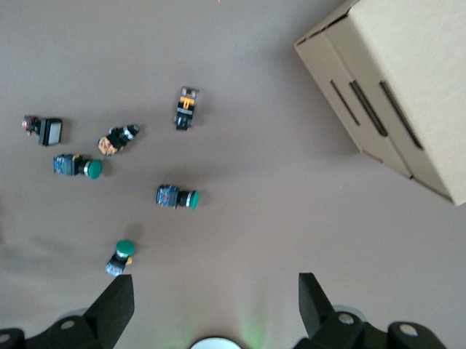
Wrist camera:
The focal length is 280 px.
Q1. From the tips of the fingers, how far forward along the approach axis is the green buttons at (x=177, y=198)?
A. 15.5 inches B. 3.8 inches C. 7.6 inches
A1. A

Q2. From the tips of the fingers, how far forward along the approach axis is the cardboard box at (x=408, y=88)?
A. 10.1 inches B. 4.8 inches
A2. B

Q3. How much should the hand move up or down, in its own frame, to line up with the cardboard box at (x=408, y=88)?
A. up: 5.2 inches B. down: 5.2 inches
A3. A

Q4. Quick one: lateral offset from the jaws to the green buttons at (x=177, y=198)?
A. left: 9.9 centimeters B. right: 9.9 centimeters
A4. A

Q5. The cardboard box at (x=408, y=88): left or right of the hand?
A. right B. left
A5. A

